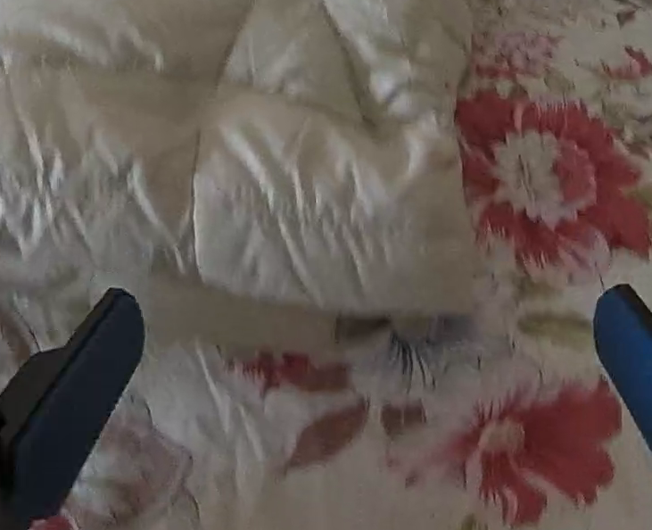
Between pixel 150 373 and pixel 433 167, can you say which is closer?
pixel 433 167

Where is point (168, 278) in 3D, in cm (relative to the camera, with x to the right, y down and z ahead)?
(-4.8, 0.5, 16.3)

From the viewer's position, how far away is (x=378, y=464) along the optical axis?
160mm

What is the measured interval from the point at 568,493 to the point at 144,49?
190mm

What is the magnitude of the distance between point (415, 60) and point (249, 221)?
0.081 meters

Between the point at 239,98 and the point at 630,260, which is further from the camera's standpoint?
the point at 630,260

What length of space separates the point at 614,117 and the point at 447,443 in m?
0.192

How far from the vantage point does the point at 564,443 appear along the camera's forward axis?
0.158m

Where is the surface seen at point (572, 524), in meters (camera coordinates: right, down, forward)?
(0.071, 0.083, 0.142)

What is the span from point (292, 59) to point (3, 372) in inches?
6.12

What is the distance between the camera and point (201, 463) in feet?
0.526

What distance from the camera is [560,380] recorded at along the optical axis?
0.170 meters

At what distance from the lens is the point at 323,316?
16.9 cm

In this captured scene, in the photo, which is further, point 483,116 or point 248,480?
point 483,116

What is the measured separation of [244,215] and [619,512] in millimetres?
144

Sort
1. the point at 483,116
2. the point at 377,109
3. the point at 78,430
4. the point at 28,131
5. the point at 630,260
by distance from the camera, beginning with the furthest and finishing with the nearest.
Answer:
the point at 483,116 → the point at 630,260 → the point at 377,109 → the point at 28,131 → the point at 78,430

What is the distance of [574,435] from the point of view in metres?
0.159

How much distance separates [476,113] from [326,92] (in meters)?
0.116

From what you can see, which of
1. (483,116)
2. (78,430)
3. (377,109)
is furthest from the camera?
(483,116)

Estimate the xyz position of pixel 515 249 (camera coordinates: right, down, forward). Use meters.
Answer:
(0.073, -0.004, 0.206)

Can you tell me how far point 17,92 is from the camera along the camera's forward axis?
0.465 feet

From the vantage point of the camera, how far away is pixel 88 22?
15.3cm

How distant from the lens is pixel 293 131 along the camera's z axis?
150 mm
